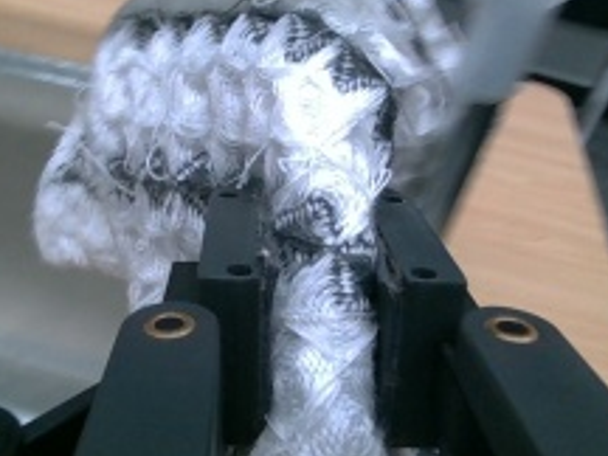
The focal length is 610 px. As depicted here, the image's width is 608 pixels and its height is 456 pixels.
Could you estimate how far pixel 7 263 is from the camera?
27.5 cm

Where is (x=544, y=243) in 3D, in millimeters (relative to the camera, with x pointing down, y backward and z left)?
(9, -365, -138)

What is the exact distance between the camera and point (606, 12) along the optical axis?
1589 mm

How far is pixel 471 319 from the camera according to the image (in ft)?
0.25

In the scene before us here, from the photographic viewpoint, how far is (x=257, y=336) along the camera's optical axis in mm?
79

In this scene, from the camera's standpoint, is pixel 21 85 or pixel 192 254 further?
pixel 21 85

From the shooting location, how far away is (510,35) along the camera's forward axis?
0.384ft

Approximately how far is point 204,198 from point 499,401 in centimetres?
6.5

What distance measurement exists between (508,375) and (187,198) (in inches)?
2.70

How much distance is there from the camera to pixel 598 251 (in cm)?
36.7

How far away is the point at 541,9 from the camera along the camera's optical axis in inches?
4.38

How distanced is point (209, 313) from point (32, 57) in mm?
432

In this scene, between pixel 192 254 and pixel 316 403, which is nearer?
pixel 316 403

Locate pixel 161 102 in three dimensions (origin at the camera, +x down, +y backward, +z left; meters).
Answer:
(-0.025, -0.118, 0.028)

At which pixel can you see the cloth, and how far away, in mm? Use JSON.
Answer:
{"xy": [251, 111], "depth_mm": 102}

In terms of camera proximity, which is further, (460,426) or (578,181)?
(578,181)

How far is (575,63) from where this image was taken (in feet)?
5.34
